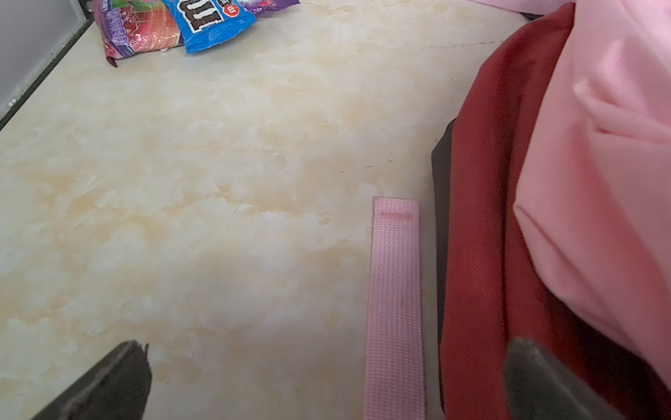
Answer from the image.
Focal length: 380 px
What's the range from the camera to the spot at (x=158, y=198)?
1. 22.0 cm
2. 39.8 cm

1

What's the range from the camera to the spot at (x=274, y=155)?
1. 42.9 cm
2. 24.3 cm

2

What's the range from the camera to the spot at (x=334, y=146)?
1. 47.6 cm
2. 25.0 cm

2

